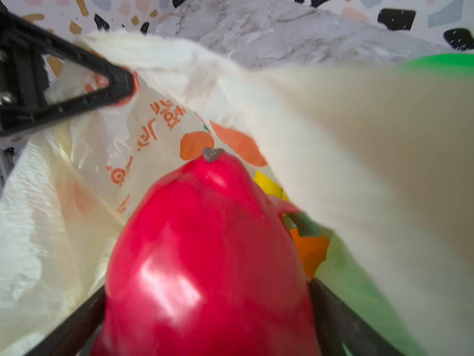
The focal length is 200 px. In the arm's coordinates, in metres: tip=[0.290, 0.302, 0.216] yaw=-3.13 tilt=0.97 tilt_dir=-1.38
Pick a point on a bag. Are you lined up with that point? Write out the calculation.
Bag: pixel (35, 247)
Going straight down, the gripper lands at: (211, 290)
Gap right in the image ≈ -0.116 m
Gap up in the image ≈ 0.022 m
Image right, in the arm's axes = (cos(yaw), sin(yaw)) = (cos(-3.13), sin(-3.13)) = (-1.000, -0.012)
Image up, in the arm's axes = (-sin(yaw), cos(yaw)) = (0.012, -1.000)
Move = gap right · image right + gap up · image up = -0.116 · (-1.000, -0.012) + 0.022 · (0.012, -1.000) = (0.116, -0.021) m
Goal = tip + move = (0.290, 0.302) + (0.116, -0.021) = (0.406, 0.281) m
Length of the move = √(0.116² + (-0.021)²) = 0.118 m
Lined up (within 0.02 m)? 0.118 ≥ 0.02, so no
